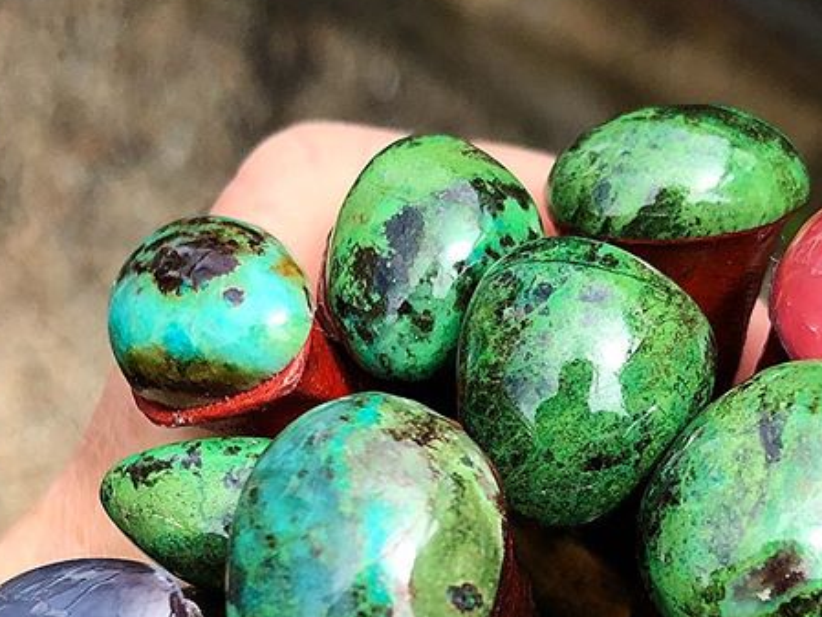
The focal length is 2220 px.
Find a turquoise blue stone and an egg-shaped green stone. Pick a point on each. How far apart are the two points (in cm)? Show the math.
Turquoise blue stone: at (207, 312), depth ≈ 18.2 cm
Egg-shaped green stone: at (359, 579), depth ≈ 15.9 cm
Gap in the image plane ≈ 2.6 cm
Depth gap = 18.2 - 15.9 = 2.3 cm
Total distance = √(gap in the image plane² + depth gap²) = √(2.6² + 2.3²) = 3.5 cm
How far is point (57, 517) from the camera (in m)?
0.245
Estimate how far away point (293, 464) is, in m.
0.163
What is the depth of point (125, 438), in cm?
24.4
